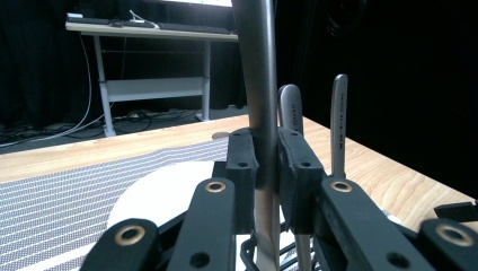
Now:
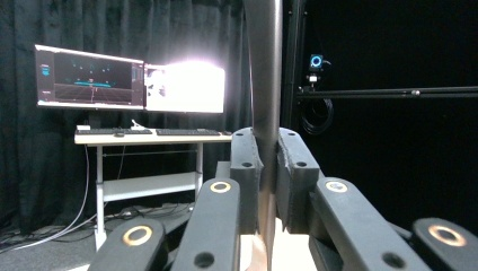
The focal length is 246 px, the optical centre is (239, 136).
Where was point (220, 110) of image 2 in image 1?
[229, 5]
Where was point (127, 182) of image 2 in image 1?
[132, 82]
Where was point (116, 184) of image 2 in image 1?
[120, 85]
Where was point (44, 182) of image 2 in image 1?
[45, 78]
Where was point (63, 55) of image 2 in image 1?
out of view
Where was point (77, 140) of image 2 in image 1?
[68, 26]
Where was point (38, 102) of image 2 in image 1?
out of view
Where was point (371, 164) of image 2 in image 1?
[399, 70]
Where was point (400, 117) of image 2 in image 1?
[453, 11]
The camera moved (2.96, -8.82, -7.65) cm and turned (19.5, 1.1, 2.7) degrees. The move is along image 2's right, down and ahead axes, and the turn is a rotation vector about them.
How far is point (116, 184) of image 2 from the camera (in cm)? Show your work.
Match in image 1: (120, 85)
Lens distortion: small
With the camera's turn undone = (120, 85) rotated by (-19.5, -1.1, -2.7) degrees = (115, 175)
Parallax in y = 175 − 184 = -9 px, too small to triangulate
Estimated depth ≈ 172.9 cm
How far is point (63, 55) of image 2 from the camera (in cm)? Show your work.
Match in image 1: out of view, so can't triangulate
Estimated depth ≈ 148.0 cm
